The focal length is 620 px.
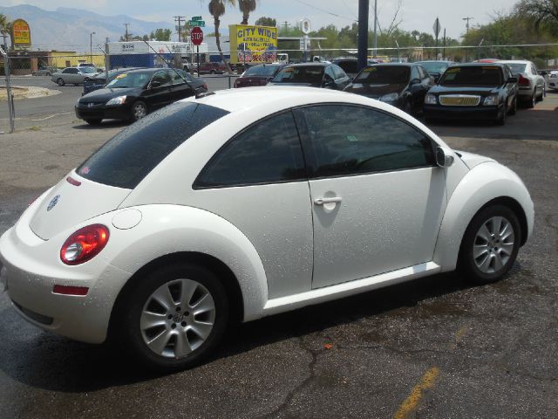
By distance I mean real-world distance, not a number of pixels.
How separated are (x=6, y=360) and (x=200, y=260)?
137cm

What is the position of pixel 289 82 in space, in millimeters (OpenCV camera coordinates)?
(263, -3324, 16172)

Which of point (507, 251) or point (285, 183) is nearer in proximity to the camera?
point (285, 183)

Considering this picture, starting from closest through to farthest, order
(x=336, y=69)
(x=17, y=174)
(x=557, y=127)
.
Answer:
(x=17, y=174), (x=557, y=127), (x=336, y=69)

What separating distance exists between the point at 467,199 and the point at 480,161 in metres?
0.50

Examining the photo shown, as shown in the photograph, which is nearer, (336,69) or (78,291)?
(78,291)

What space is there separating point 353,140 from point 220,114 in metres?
0.91

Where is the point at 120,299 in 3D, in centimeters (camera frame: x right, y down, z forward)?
(-83, 47, 323)

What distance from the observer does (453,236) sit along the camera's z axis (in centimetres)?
441

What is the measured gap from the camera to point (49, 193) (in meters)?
4.03

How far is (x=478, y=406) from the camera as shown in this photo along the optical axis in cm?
311

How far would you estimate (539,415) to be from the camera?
303 cm

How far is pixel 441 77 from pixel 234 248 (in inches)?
536

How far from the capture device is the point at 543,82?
71.1 ft

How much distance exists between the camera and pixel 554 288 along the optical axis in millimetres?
4684

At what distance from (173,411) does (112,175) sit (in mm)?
1401

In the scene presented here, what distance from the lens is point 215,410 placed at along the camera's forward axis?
10.2 ft

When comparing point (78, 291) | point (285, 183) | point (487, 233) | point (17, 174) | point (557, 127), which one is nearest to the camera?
point (78, 291)

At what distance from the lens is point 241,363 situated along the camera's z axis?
11.8ft

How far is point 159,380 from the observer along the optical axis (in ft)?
11.3

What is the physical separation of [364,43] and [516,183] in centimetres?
1492

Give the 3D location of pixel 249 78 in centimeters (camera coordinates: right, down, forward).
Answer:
(-94, -418, 1981)

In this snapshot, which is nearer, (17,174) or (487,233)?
(487,233)
